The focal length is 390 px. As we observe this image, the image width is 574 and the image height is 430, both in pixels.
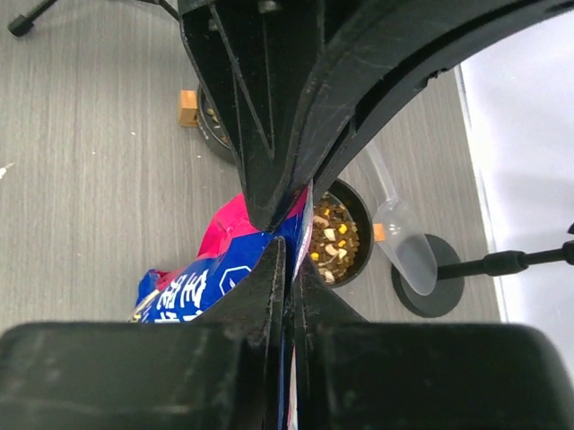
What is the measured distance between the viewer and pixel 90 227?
1.277 feet

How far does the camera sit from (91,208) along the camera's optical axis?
0.394 m

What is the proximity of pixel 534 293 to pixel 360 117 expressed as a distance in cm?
55.3

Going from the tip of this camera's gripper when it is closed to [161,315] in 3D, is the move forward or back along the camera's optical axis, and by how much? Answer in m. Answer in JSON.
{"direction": "forward", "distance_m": 0.042}

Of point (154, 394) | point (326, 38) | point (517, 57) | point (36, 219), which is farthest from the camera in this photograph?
point (517, 57)

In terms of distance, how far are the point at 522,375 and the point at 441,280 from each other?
1.666 feet

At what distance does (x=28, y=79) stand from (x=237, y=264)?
1.241 ft

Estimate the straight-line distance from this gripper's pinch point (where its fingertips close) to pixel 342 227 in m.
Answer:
0.304

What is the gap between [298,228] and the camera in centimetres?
13.1

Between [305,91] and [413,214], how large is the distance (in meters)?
0.444

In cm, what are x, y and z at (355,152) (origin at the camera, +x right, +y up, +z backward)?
(2.1, 1.9, -12.0)

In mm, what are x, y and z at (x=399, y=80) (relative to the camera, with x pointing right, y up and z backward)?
(27, 32, -90)

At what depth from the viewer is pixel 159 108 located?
1.450ft

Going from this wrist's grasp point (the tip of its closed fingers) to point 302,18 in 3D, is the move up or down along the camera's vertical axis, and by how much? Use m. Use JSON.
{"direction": "up", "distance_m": 0.063}

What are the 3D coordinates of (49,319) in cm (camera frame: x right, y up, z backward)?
(-21.8, -9.6, -36.0)

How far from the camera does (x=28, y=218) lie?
373mm

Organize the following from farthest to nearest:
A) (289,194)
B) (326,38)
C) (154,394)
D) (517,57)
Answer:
(517,57) → (289,194) → (326,38) → (154,394)

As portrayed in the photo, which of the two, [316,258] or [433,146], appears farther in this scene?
[433,146]

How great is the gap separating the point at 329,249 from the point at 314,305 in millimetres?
332

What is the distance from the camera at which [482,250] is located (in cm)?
56.3

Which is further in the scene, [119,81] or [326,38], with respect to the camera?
[119,81]

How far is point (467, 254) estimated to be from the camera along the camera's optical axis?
549 millimetres

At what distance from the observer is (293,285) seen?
108 mm

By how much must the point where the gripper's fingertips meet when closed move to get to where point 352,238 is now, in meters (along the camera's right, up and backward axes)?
(0.076, -0.010, -0.302)

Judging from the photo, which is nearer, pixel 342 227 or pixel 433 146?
pixel 342 227

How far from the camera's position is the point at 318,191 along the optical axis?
0.132 metres

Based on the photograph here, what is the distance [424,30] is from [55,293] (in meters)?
0.398
